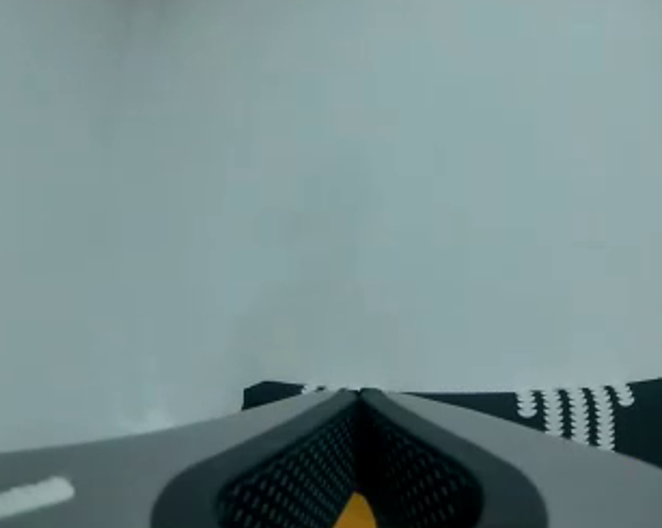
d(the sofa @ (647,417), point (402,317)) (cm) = 69.3
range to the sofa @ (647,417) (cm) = 55.7
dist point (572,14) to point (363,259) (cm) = 94.1
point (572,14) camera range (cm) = 61.3
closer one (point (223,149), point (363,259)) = point (363,259)
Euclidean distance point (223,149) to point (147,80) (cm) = 58.1
